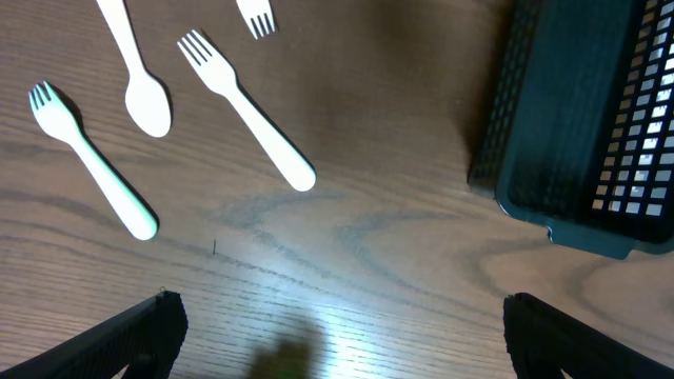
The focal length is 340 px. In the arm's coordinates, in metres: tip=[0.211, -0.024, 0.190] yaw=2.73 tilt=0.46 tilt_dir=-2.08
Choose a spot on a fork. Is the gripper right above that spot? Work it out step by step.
Fork: pixel (53, 115)
Spot straight below the gripper: (326, 228)
Offset right in the image ≈ -0.228 m
Offset up in the image ≈ 0.092 m
Image right, in the arm's axes = (cos(yaw), sin(yaw)) = (cos(2.73), sin(2.73)) = (-0.916, 0.400)
Image up, in the arm's axes = (-sin(yaw), cos(yaw)) = (-0.400, -0.916)
Move = offset right × image right + offset up × image up = -0.228 × (-0.916, 0.400) + 0.092 × (-0.400, -0.916) = (0.172, -0.175) m
New position = tip + move = (0.211, -0.024) + (0.172, -0.175) = (0.383, -0.199) m
Distance to move = √(0.172² + (-0.175)²) = 0.245 m
Lined up (within 0.02 m)? 0.245 ≥ 0.02, so no
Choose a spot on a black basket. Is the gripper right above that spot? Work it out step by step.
Black basket: pixel (574, 161)
Spot straight below the gripper: (326, 228)
Offset right in the image ≈ 0.217 m
Offset up in the image ≈ 0.061 m
Image right, in the arm's axes = (cos(yaw), sin(yaw)) = (cos(2.73), sin(2.73)) = (-0.916, 0.400)
Image up, in the arm's axes = (-sin(yaw), cos(yaw)) = (-0.400, -0.916)
Move = offset right × image right + offset up × image up = 0.217 × (-0.916, 0.400) + 0.061 × (-0.400, -0.916) = (-0.223, 0.031) m
New position = tip + move = (0.211, -0.024) + (-0.223, 0.031) = (-0.012, 0.007) m
Distance to move = √((-0.223)² + 0.031²) = 0.225 m
Lined up (within 0.02 m)? 0.225 ≥ 0.02, so no
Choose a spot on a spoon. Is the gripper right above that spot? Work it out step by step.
Spoon: pixel (149, 108)
Spot straight below the gripper: (326, 228)
Offset right in the image ≈ -0.152 m
Offset up in the image ≈ 0.100 m
Image right, in the arm's axes = (cos(yaw), sin(yaw)) = (cos(2.73), sin(2.73)) = (-0.916, 0.400)
Image up, in the arm's axes = (-sin(yaw), cos(yaw)) = (-0.400, -0.916)
Move = offset right × image right + offset up × image up = -0.152 × (-0.916, 0.400) + 0.100 × (-0.400, -0.916) = (0.099, -0.152) m
New position = tip + move = (0.211, -0.024) + (0.099, -0.152) = (0.310, -0.176) m
Distance to move = √(0.099² + (-0.152)²) = 0.181 m
Lined up (within 0.02 m)? 0.181 ≥ 0.02, so no
